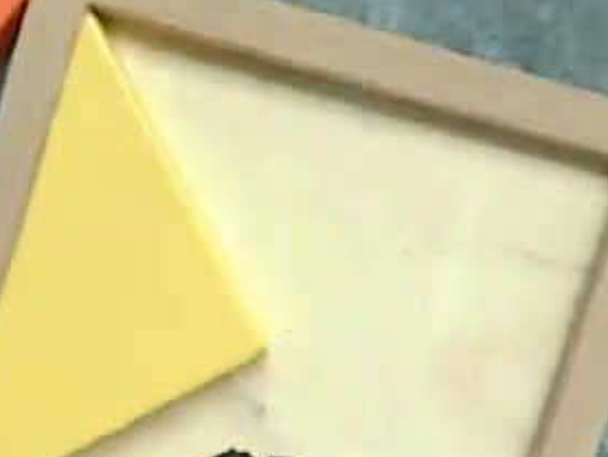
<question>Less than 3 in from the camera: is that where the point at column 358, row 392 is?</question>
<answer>No.</answer>
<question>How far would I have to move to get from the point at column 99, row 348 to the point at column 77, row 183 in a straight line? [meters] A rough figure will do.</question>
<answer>The distance is about 0.03 m.</answer>
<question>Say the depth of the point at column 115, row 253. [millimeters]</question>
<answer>Depth: 175 mm.</answer>
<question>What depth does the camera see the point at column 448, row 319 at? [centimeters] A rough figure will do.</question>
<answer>Roughly 17 cm.</answer>
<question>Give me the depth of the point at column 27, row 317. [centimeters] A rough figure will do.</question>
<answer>Somewhere near 18 cm.</answer>
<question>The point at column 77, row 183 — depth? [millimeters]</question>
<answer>175 mm.</answer>
